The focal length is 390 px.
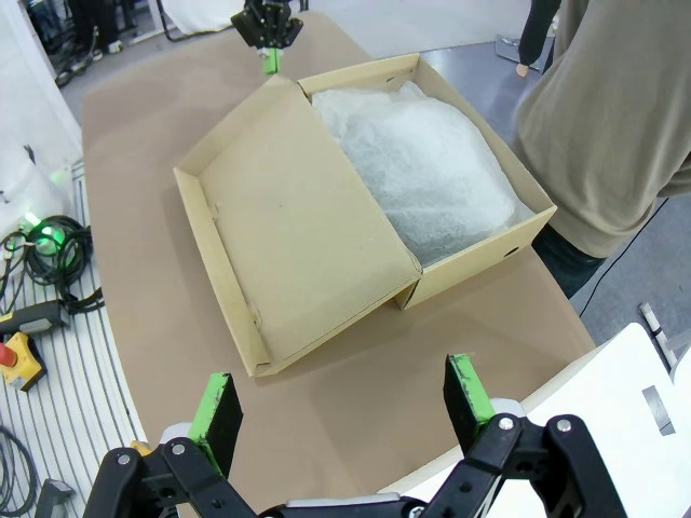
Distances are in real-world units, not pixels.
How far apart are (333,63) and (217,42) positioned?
28.2 centimetres

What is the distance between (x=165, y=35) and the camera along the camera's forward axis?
226.4cm

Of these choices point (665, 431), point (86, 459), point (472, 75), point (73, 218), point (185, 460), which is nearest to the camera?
point (185, 460)

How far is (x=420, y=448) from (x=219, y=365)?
262 mm

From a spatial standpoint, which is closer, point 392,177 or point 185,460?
point 185,460

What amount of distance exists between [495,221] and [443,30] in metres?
2.553

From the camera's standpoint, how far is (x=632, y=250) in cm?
154.6

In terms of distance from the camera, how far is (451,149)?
0.491m

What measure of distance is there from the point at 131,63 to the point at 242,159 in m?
2.423

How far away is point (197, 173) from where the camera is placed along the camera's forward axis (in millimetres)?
563

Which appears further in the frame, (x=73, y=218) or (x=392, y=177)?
(x=73, y=218)

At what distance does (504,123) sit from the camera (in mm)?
1965

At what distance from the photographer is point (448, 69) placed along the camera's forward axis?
2156mm

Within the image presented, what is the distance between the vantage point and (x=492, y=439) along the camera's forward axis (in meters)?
0.087

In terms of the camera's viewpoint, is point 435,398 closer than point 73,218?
Yes

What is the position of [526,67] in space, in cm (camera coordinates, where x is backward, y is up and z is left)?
(-219.7, 134.3, -120.9)

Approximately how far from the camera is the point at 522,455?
0.292ft

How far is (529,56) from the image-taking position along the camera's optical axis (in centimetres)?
209.5

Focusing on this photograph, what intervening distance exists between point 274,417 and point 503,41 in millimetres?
2949

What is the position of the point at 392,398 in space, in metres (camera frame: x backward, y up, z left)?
(-0.447, -0.157, -0.055)

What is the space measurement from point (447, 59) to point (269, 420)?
244.5cm

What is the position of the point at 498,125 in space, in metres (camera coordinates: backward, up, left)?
(-1.946, 0.778, -0.835)

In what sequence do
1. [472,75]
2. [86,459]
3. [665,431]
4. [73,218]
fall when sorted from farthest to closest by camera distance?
[472,75], [73,218], [86,459], [665,431]
